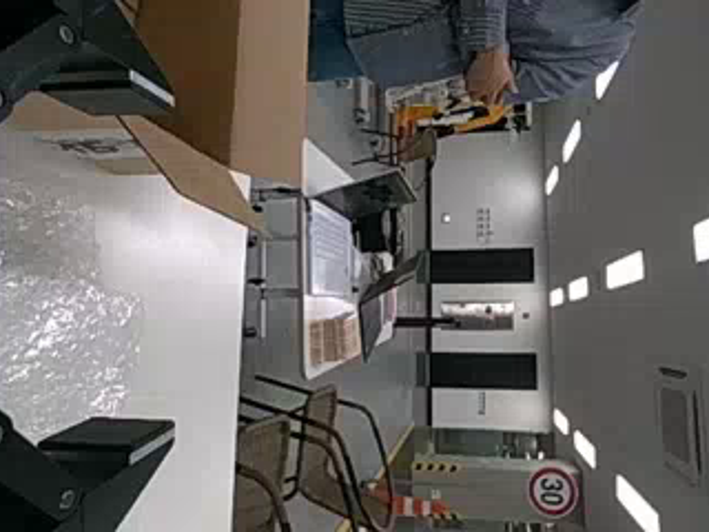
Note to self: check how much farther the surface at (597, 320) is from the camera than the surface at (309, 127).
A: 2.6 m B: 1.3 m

A: 2.6 m

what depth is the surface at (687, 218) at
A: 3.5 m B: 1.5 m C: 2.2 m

A: 3.5 m

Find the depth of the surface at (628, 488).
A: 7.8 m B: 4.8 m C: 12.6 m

B: 4.8 m

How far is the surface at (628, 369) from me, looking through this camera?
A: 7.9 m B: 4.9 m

B: 4.9 m

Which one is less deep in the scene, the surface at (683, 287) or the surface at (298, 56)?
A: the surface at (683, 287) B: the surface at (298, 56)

B: the surface at (298, 56)

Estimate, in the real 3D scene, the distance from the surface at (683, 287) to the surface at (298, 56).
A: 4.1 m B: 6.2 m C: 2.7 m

A: 4.1 m

